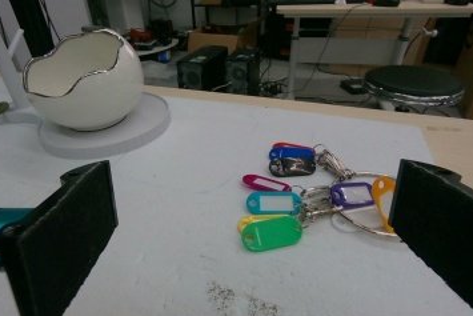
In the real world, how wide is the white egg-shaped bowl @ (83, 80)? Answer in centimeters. 12.3 cm
